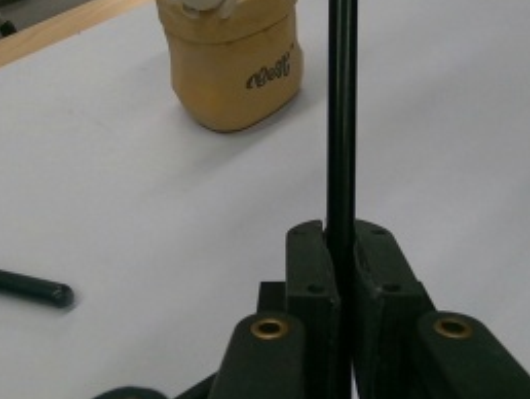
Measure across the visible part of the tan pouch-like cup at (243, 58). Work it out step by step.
Real span ≈ 8.0 cm
Endpoints: (171, 58), (303, 58)
Apparent span = 303 - 171 = 132 px
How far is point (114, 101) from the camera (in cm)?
31.3
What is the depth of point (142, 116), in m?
0.301
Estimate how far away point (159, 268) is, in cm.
22.5
